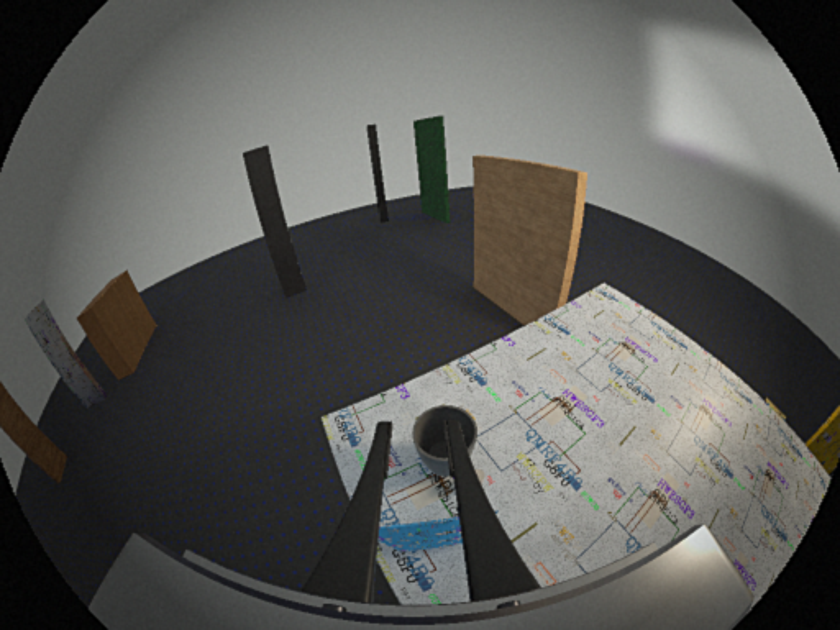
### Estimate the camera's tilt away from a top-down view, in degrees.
54

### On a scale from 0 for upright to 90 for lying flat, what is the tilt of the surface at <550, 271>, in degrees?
0

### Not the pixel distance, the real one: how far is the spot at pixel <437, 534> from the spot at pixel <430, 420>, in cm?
18

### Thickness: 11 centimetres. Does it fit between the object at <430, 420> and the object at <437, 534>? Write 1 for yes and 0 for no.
0

